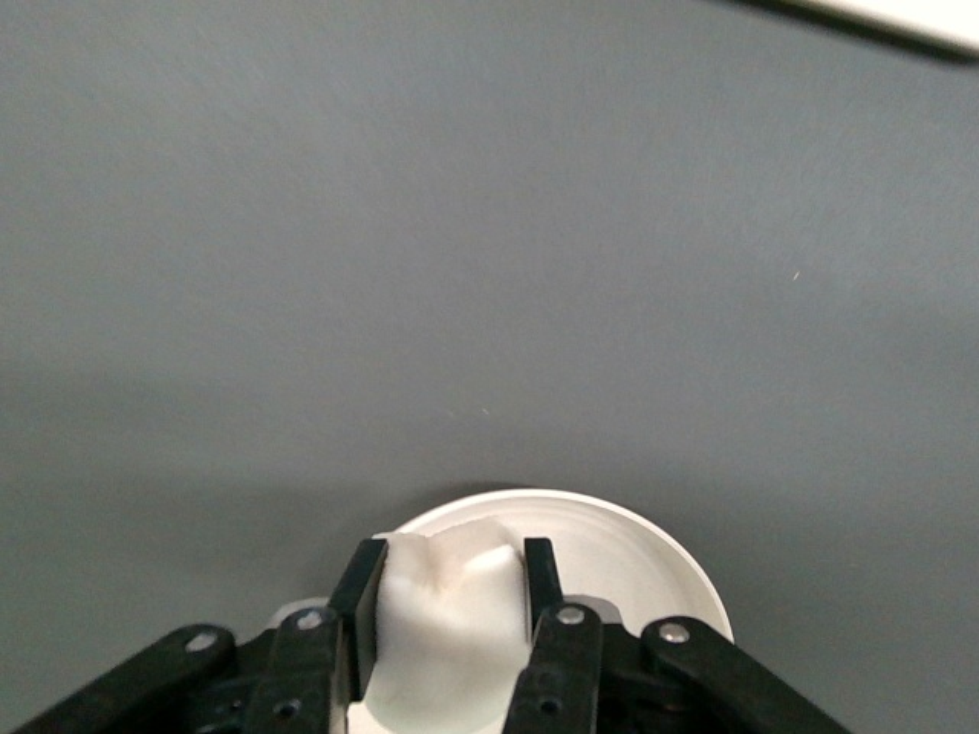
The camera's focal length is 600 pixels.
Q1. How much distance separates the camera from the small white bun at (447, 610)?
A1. 0.143 m

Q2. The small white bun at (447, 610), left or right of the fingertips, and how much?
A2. Left: 0.001 m

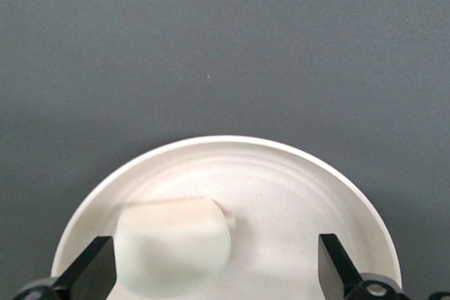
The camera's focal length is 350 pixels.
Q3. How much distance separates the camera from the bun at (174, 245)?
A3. 0.201 m

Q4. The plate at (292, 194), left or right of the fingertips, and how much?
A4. Right: 0.042 m

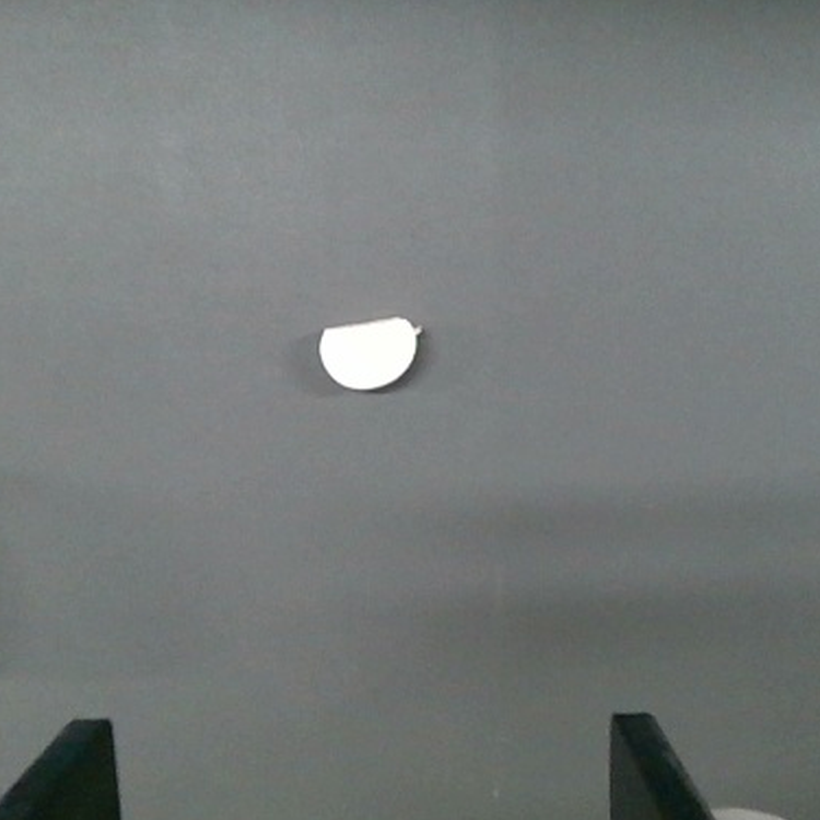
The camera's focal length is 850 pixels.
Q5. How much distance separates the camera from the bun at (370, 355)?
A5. 0.551 m

